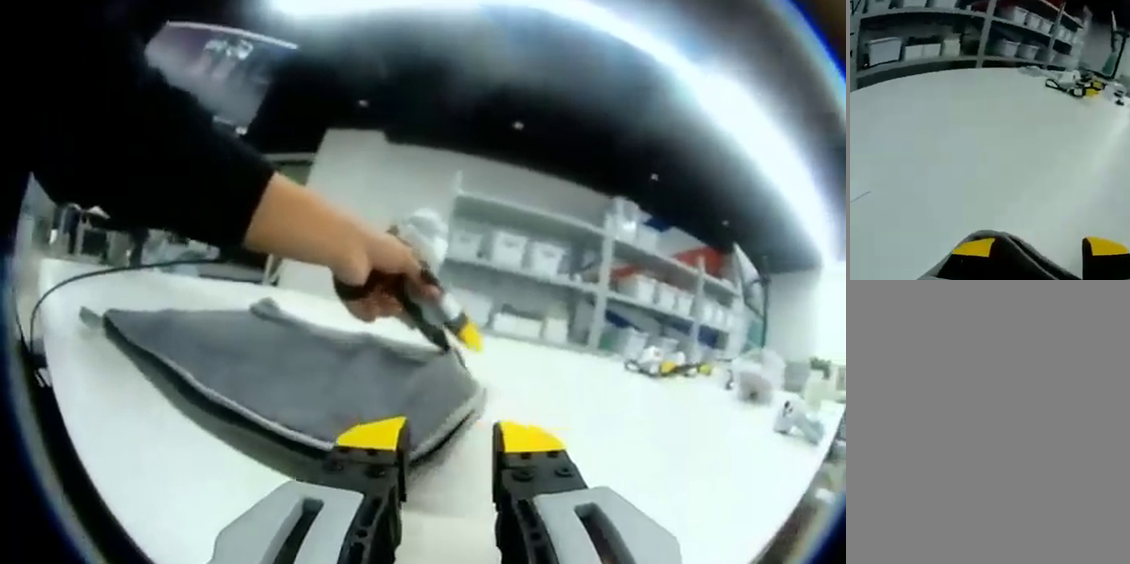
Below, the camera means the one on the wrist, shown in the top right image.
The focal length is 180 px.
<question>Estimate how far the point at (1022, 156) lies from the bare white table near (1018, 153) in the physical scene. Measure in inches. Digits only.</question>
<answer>0.4</answer>
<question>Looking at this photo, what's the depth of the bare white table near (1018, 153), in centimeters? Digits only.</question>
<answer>26.4</answer>
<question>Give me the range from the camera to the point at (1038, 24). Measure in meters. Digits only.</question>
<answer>2.435</answer>
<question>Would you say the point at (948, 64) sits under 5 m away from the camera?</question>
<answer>Yes</answer>
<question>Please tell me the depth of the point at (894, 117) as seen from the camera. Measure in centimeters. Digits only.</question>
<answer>34.7</answer>
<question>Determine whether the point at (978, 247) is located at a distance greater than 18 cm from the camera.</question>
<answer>No</answer>
